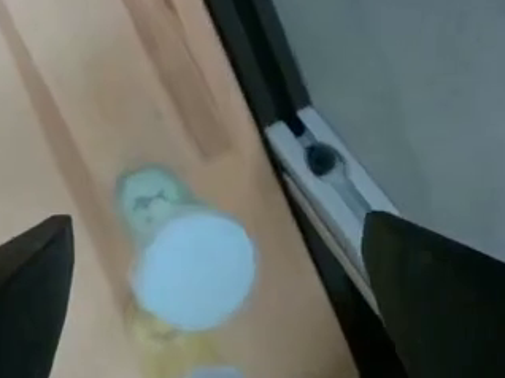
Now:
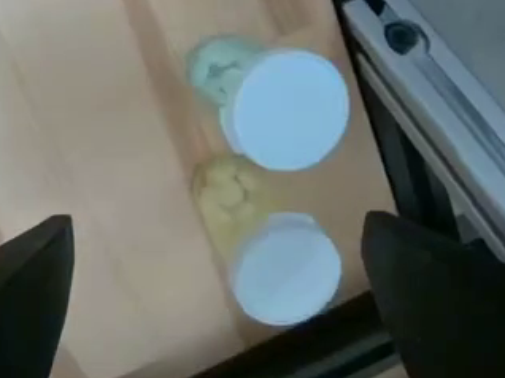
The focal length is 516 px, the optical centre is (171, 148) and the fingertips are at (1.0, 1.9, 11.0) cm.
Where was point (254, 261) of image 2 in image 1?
out of view
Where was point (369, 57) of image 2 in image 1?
[293, 178]
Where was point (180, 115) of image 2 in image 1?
[108, 242]
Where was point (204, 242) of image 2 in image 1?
[136, 369]
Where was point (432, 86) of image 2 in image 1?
[352, 211]
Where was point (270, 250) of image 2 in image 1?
out of view
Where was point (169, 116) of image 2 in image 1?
[97, 244]
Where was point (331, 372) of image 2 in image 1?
out of view
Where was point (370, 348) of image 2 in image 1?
out of view
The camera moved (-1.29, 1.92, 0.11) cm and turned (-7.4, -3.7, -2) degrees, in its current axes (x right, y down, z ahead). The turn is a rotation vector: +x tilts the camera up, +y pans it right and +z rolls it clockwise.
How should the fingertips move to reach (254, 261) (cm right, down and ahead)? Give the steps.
Same point in image 1: out of view, so can't triangulate
Estimated depth ≈ 11.5 cm
Right of the camera = (x − centre x) × depth ÷ focal length = (254 − 171) × 11.5 ÷ 516 = 1.8 cm
Down from the camera = (y − centre y) × depth ÷ focal length = (261 − 148) × 11.5 ÷ 516 = 2.5 cm
Offset = (right, down, depth) − fingertips = (1.8, 2.5, 11.5) − (1.0, 1.9, 11.0) = (0.8, 0.6, 0.5) cm
Between the fingers? yes
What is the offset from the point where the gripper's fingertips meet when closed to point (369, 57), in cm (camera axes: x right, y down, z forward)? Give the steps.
Same point in image 1: (293, 178)
Lens distortion: small
Corrected for the turn = (293, 178) rotated by (7.4, 3.7, 2) degrees = (329, 116)
Shift in y = 116 − 57 = 59 px
Pixels from centre = 116 − 148 = -32 px
Depth = (focal length × move down − pixels from centre × move ahead) ÷ shift = (516 × 1.92 − (-32) × 0.11) ÷ 59 = (990.72 − (-3.52)) ÷ 59 = 994.24 ÷ 59 = 16.9 cm
Right of the camera = (x − centre x) × depth ÷ focal length = (369 − 171) × 16.9 ÷ 516 = 6.5 cm
Down from the camera = (y − centre y) × depth ÷ focal length = (57 − 148) × 16.9 ÷ 516 = -3.0 cm
Offset = (right, down, depth) − fingertips = (6.5, -3.0, 16.9) − (1.0, 1.9, 11.0) = (5.5, -4.9, 5.9) cm
Between the fingers? no
